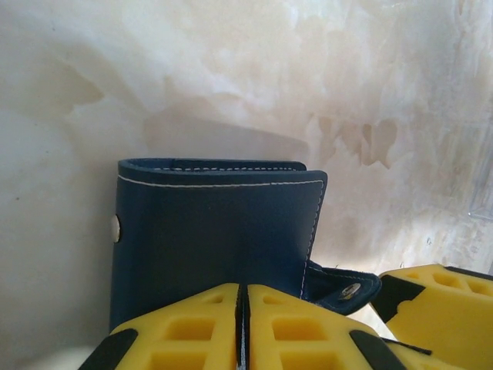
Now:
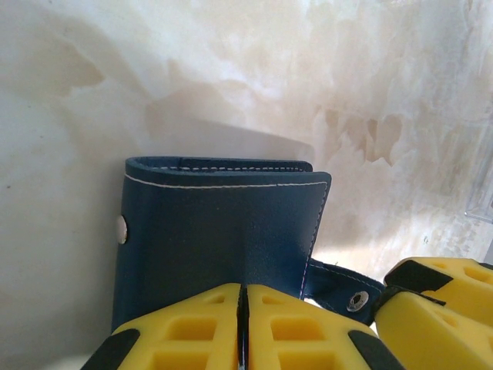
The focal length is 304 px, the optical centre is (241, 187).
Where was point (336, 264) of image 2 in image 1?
[336, 266]
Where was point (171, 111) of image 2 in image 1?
[167, 124]
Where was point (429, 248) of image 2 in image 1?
[433, 249]
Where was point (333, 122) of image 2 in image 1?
[326, 129]
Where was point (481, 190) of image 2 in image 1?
[484, 190]
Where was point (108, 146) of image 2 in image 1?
[108, 159]
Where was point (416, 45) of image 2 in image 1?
[407, 50]
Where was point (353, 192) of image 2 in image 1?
[350, 195]
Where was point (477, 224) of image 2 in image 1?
[483, 225]
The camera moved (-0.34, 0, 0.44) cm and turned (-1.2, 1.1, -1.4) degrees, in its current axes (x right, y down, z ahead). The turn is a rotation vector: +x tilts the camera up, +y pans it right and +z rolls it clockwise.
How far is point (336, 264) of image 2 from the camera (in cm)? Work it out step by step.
In image 1: (336, 266)
Lens distortion: small
Corrected for the turn = (336, 266) rotated by (1.2, -1.1, 1.4) degrees = (327, 261)
Disparity in x = 327 - 336 = -9 px, too small to triangulate
Estimated depth ≈ 16.7 cm
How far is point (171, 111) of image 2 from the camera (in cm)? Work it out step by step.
In image 1: (167, 124)
Lens distortion: small
Corrected for the turn = (167, 124) rotated by (1.2, -1.1, 1.4) degrees = (162, 115)
Disparity in x = 162 - 171 = -9 px, too small to triangulate
Estimated depth ≈ 7.9 cm
